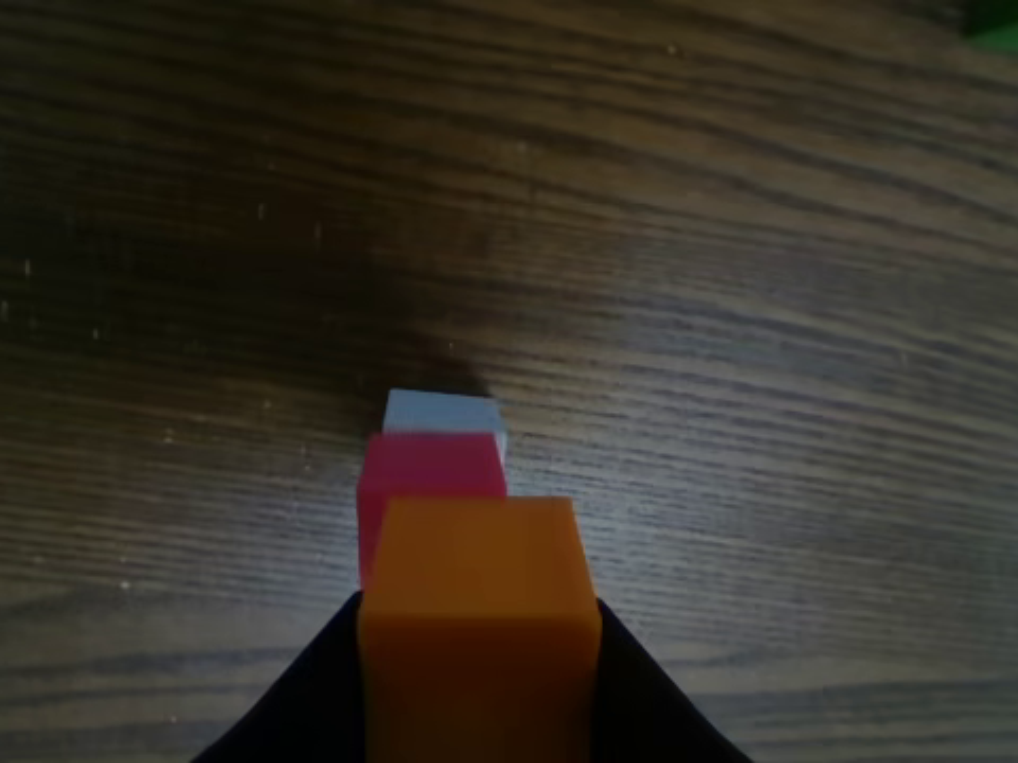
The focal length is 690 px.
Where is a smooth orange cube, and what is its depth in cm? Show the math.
Position in the image: (480, 617)
Edges: (359, 630), (599, 630)
Size in pixels = 599 - 359 = 240 px
Actual size ≈ 2.7 cm
Distance from the camera = focal length · actual size / size in pixels = 690 · 2.7 / 240 = 7.8 cm
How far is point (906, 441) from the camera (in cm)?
17.7
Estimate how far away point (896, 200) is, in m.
0.162
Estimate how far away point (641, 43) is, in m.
0.150
